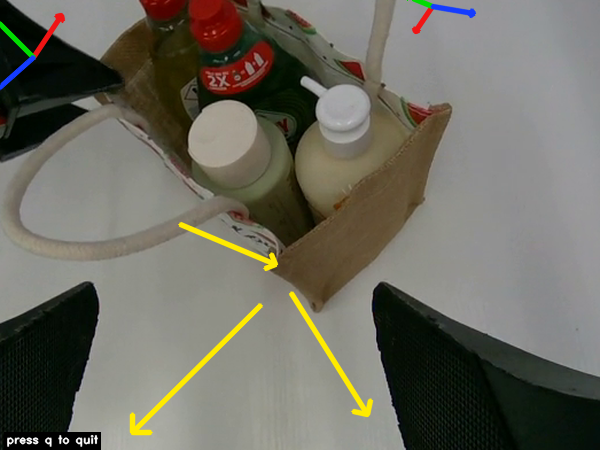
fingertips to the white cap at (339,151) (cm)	15.1
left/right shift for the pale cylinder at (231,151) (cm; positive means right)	-0.4
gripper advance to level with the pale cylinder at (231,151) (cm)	12.5
